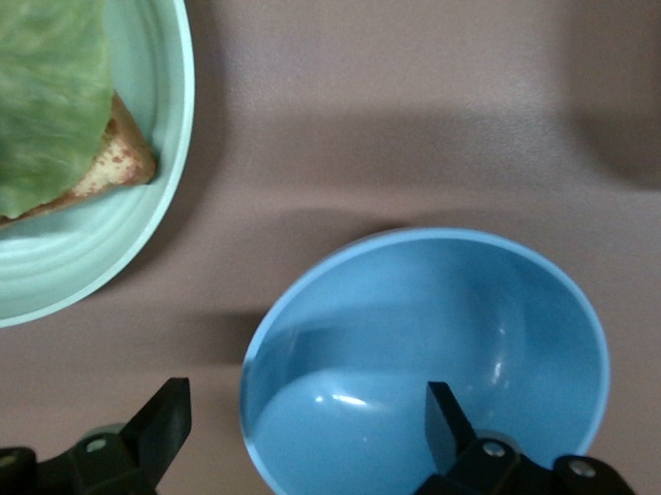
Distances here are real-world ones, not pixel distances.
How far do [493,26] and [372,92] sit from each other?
55mm

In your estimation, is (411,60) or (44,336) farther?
(44,336)

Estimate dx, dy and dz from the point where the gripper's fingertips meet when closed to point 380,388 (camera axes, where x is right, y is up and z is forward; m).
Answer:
(0.033, -0.005, 0.031)

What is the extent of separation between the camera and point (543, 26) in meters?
0.162

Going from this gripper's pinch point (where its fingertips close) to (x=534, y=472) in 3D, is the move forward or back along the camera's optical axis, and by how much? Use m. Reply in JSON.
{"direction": "back", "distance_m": 0.063}

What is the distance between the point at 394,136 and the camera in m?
0.172

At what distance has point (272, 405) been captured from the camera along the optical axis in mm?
168

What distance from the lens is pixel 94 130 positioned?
0.133 meters

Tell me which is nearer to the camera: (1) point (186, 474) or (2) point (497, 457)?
(2) point (497, 457)

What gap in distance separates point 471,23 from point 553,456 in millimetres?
178

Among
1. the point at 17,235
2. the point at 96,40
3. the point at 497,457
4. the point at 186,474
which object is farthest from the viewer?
the point at 186,474

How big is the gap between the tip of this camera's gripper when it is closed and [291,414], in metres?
0.017

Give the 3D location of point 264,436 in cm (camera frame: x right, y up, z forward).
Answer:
(-2.7, -7.3, 15.7)

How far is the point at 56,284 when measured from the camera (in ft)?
0.540

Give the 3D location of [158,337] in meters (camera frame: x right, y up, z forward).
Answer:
(-0.084, -0.041, 0.192)

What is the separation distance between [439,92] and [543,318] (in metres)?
0.103

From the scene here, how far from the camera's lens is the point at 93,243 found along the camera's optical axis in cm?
16.8

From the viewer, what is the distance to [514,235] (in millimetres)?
187

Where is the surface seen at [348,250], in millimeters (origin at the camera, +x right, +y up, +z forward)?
(5, 1, 133)

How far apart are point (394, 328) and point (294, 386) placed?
0.054m

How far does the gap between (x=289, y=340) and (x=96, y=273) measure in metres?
0.084

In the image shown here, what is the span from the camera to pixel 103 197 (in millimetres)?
165

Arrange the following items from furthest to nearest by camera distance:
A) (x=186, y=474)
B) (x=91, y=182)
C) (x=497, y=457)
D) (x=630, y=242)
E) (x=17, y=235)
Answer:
1. (x=186, y=474)
2. (x=630, y=242)
3. (x=17, y=235)
4. (x=91, y=182)
5. (x=497, y=457)

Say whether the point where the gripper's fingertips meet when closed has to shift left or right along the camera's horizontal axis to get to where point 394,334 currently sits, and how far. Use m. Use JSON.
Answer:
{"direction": "right", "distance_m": 0.039}

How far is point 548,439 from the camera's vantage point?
16.2 cm

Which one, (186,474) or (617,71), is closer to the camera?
(617,71)
